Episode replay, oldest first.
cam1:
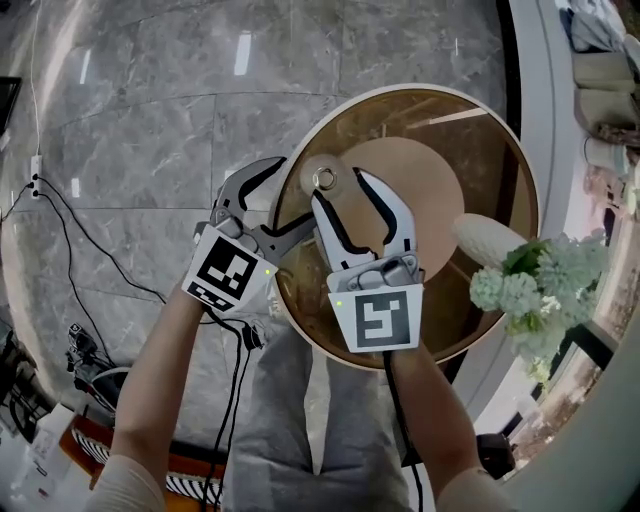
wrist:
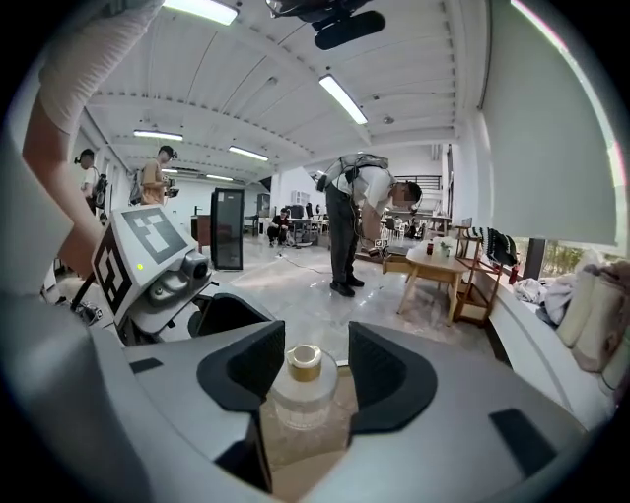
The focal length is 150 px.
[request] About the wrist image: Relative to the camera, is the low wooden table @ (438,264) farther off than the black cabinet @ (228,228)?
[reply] No
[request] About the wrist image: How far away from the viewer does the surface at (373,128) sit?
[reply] The depth is 2.65 m.
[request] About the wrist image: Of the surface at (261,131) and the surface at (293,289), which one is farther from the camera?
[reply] It would be the surface at (261,131).
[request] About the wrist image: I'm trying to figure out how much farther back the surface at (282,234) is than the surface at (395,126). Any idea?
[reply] Estimated 1.90 m.
